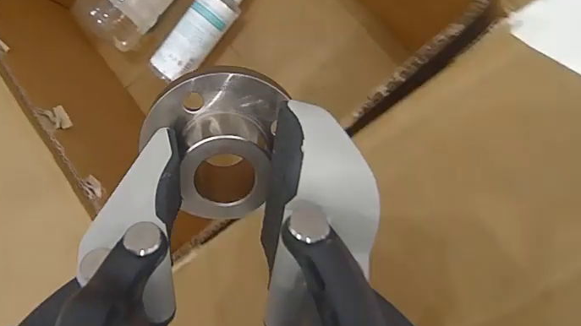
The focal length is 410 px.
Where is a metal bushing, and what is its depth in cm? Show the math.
Position in the image: (221, 115)
Edge pixels: (192, 214), (224, 69)
Apparent size = sqrt((224 - 192)^2 + (214 - 69)^2) = 148 px
Actual size: about 4.8 cm
Distance = focal length * actual size / apparent size = 410 * 4.8 / 148 = 13.3 cm
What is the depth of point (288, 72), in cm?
36.5
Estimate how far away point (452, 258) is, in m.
0.14
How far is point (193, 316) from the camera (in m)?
0.21
